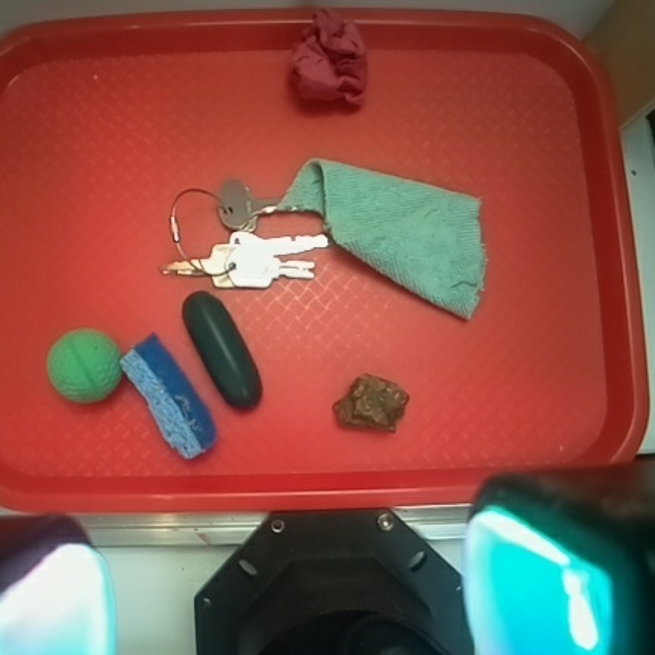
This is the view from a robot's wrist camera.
Taking its longest dimension, the dark teal pebble measures about 7 centimetres.
In camera coordinates, the teal cloth has a depth of 29 centimetres.
Between the tray and the sponge, the one that comes first in depth is the sponge.
For the ball, the width is 4 centimetres.
The image puts the red cloth wad at a depth of 29 centimetres.
